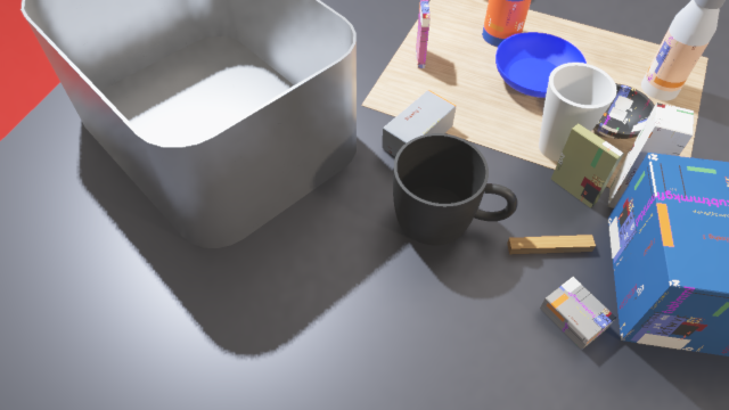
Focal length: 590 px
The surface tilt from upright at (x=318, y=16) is 0 degrees.
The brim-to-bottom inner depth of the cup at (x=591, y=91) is 4 inches.
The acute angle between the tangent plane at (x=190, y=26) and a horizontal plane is 90 degrees.
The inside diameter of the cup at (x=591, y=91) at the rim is 2 inches.
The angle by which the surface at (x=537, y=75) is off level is 0 degrees.
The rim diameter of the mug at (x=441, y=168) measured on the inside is 3 inches.
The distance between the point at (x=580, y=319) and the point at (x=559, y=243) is 3 inches.
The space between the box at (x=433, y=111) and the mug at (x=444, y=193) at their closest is 1 inch.
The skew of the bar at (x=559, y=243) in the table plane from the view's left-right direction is 2 degrees.
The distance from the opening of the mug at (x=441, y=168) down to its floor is 3 inches.
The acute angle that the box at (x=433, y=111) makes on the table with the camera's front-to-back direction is 41 degrees.
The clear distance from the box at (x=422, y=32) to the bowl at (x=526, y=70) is 3 inches.
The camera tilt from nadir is 36 degrees.
